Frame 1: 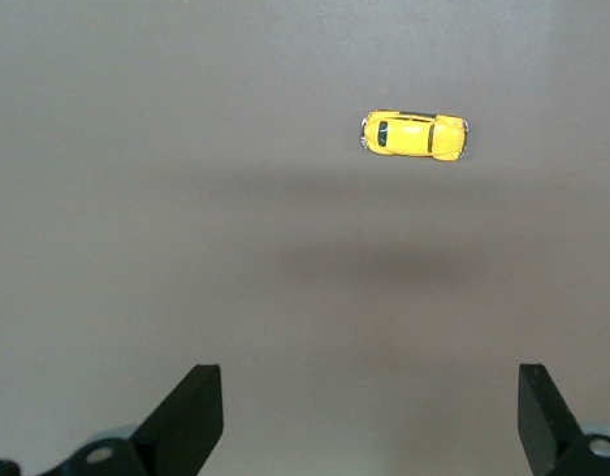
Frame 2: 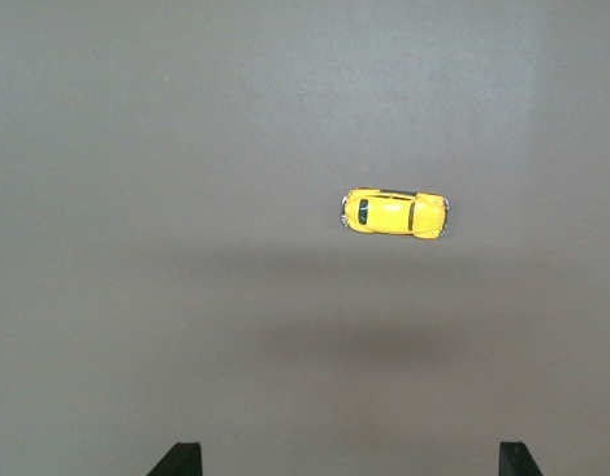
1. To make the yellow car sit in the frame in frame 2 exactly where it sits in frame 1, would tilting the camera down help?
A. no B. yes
B
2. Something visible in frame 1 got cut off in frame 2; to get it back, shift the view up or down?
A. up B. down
B
